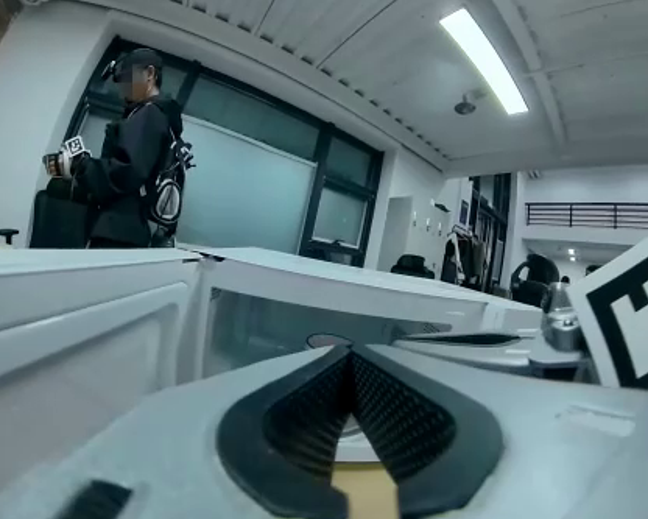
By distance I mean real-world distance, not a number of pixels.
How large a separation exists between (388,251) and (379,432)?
2.716 m

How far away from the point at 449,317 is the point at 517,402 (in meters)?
0.223

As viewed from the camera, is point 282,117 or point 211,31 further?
point 282,117

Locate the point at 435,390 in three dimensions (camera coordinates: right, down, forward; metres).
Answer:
(0.036, 0.044, 0.069)

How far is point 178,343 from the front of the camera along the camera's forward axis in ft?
0.647

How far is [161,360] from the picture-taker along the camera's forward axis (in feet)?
0.598

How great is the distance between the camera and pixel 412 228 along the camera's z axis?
251.7cm

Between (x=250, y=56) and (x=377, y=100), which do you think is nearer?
(x=250, y=56)

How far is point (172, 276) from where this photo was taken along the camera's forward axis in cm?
17.0

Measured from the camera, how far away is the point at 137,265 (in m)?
0.125

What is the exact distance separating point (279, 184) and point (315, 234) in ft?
2.322

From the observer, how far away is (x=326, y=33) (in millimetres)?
1544

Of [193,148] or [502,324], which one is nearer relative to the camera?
[502,324]

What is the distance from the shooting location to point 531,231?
4.404 meters

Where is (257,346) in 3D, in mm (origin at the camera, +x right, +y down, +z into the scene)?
(-142, 188, 488)

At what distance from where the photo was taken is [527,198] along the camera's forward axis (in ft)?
14.808

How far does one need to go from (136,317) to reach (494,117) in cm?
321.0

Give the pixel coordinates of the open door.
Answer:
(10, 351)
